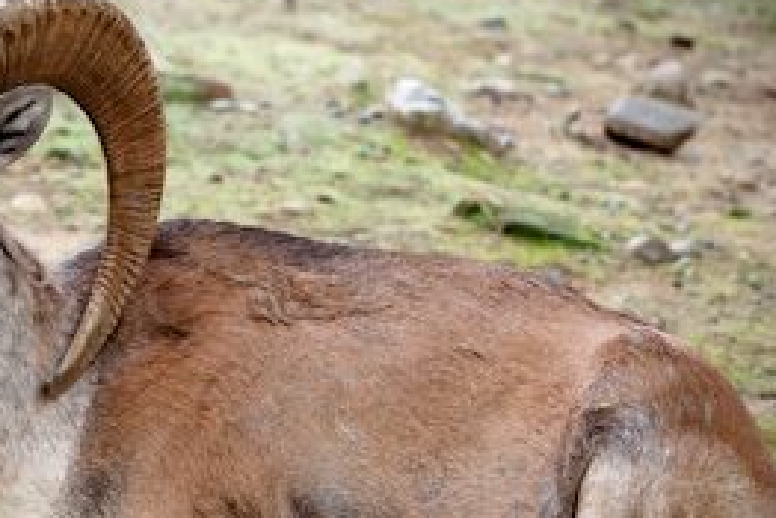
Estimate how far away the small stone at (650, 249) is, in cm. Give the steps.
Edge pixels: (626, 244), (679, 256)
Physical span: about 30.3 cm
Span in the image = sqrt((679 - 626)^2 + (256 - 244)^2) = 54 px
Focal length: about 2660 px
Depth = focal length * physical span / span in the image = 2660 * 30.3 / 54 = 1492.6 cm
